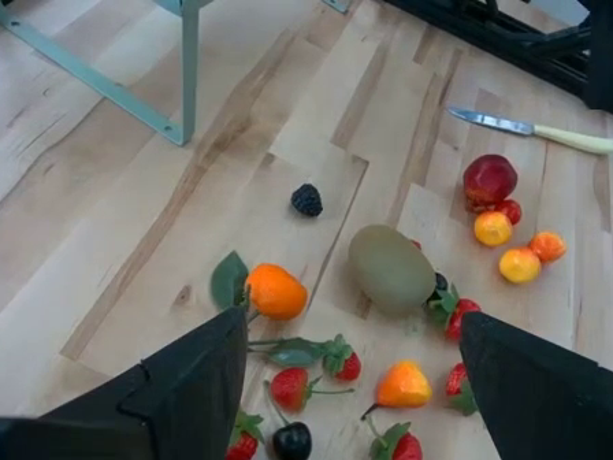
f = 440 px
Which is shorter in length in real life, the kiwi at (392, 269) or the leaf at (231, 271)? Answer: leaf
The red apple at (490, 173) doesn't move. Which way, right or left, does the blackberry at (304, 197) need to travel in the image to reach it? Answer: right
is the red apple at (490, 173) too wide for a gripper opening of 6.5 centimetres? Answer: No
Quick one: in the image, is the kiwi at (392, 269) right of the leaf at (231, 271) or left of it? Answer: right
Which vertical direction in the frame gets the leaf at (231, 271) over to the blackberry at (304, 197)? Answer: up
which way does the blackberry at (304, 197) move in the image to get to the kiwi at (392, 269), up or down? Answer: down
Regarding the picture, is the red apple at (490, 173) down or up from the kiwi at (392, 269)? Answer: up
